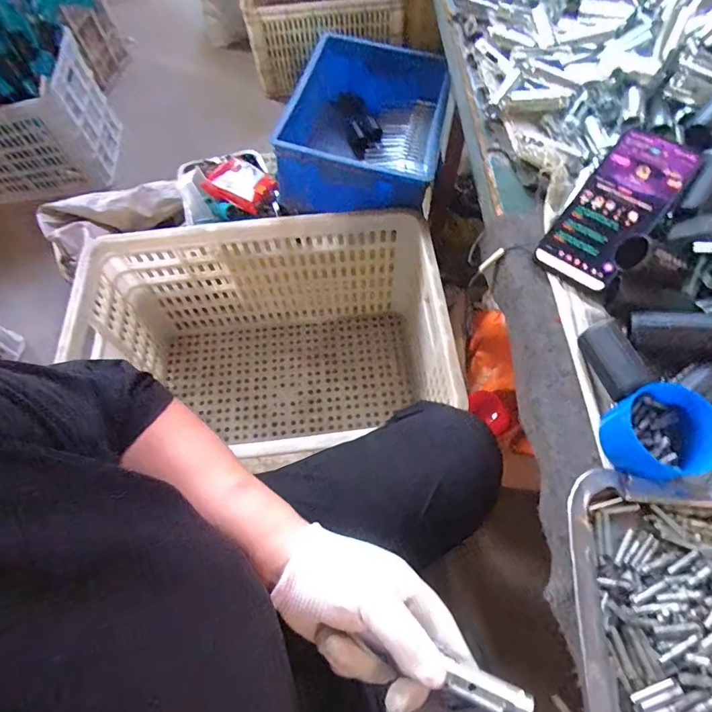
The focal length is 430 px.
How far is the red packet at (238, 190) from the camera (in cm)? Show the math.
Edge pixels: (206, 171), (272, 201)
True size parallel to the image plane ≈ 14.1 cm
Size in the image = √((272 - 206)² + (201 - 171)²) = 72 px
Depth = focal length × true size / size in the image = 430 × 14.1 / 72 = 84.2 cm
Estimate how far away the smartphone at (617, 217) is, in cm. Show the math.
Edge pixels: (672, 141), (562, 275)
True size parallel to the image plane ≈ 16.6 cm
Size in the image = √((672 - 562)² + (275 - 141)²) = 173 px
Depth = focal length × true size / size in the image = 430 × 16.6 / 173 = 41.3 cm
